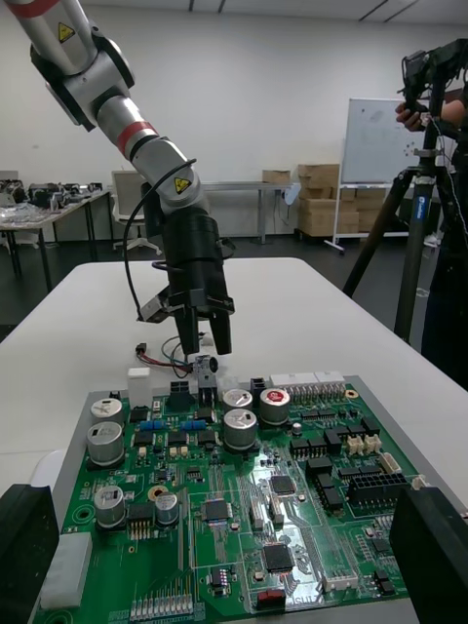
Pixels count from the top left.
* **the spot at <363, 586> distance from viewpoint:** 14.2 centimeters
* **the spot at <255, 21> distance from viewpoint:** 463.3 centimeters
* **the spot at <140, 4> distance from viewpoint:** 433.8 centimeters
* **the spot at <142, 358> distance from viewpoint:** 60.9 centimeters
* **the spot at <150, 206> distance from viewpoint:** 59.1 centimeters
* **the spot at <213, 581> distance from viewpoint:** 14.1 centimeters
